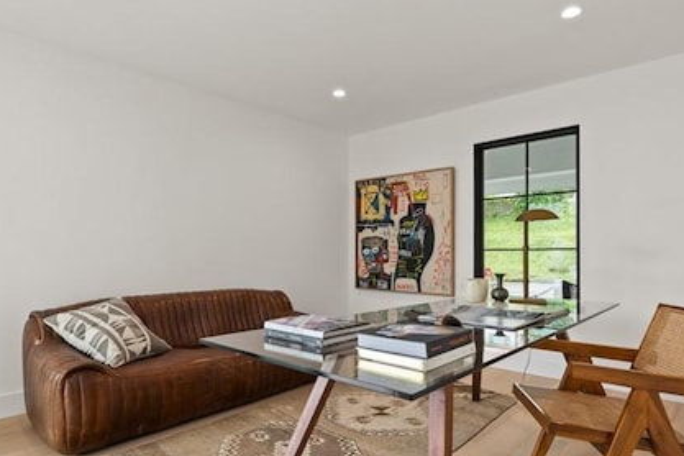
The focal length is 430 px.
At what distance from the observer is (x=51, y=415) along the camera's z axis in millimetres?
2110

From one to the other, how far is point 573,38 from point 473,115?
129 cm

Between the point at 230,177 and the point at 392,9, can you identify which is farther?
the point at 230,177

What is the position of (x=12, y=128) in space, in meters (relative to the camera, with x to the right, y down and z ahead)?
(-2.08, -0.62, 2.81)

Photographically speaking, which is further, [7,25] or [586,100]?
[586,100]

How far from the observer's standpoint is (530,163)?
3742 mm

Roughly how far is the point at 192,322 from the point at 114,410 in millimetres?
1128

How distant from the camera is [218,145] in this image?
388 cm

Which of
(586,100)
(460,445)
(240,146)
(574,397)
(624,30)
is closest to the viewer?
(574,397)

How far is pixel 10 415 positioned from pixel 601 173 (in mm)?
4387

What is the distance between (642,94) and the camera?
10.3 ft

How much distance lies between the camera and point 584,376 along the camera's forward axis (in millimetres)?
1506

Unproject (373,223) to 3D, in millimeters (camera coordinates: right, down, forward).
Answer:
(349, -30, 4772)

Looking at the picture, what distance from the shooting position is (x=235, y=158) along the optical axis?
399 centimetres

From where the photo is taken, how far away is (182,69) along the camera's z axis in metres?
3.35

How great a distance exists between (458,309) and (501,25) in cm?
173

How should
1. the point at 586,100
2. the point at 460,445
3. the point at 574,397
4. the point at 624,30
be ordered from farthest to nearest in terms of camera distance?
the point at 586,100, the point at 624,30, the point at 460,445, the point at 574,397

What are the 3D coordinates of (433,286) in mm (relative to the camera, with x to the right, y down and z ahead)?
(910, 586, 4209)

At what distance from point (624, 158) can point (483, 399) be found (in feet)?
6.69

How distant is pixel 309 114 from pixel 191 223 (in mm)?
1609

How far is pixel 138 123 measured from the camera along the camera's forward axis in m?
3.38

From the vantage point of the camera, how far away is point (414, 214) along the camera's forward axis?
4392 mm

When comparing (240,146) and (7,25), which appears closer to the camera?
(7,25)
